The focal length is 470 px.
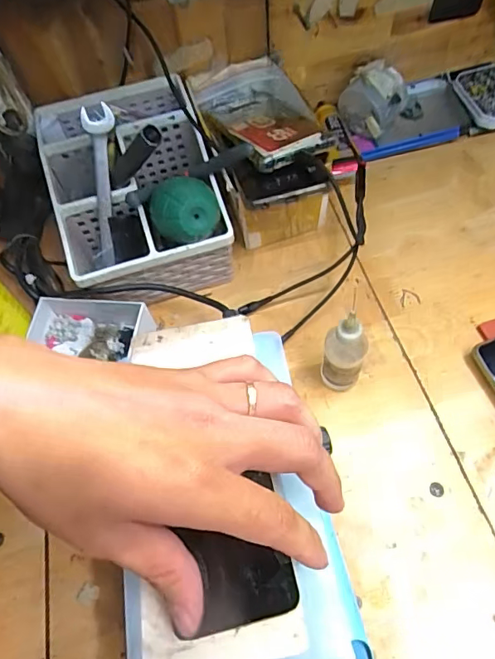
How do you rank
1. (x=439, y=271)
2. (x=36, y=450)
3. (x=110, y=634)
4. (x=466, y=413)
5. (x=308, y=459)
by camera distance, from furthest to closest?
(x=439, y=271) → (x=466, y=413) → (x=110, y=634) → (x=308, y=459) → (x=36, y=450)

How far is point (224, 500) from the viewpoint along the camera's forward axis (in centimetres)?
18.5

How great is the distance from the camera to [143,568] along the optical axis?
0.670ft

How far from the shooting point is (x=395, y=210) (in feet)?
1.651

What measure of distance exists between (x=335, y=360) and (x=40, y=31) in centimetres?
40.2

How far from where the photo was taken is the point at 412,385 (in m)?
0.417

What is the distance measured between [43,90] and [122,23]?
0.115 m

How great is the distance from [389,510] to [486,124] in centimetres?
43.7

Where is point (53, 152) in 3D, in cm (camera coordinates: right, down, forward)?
(-18.8, -17.2, 45.9)

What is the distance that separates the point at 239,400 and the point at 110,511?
0.071m

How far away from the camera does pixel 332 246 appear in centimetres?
51.7

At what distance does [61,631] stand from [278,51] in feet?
1.841

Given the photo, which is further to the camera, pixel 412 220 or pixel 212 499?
pixel 412 220

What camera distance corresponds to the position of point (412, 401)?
41.1cm

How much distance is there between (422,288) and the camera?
46.2cm

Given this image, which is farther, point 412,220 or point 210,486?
point 412,220

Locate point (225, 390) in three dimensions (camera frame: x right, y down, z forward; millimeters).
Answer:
(-10, 29, 221)

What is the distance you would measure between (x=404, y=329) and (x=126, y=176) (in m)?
0.294

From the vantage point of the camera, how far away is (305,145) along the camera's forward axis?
0.409m

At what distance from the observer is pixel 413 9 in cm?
48.1

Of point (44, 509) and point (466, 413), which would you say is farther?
point (466, 413)

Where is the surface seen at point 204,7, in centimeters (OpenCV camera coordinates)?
(-4.1, -30.7, 44.6)

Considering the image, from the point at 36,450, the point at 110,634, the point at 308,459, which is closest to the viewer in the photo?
the point at 36,450
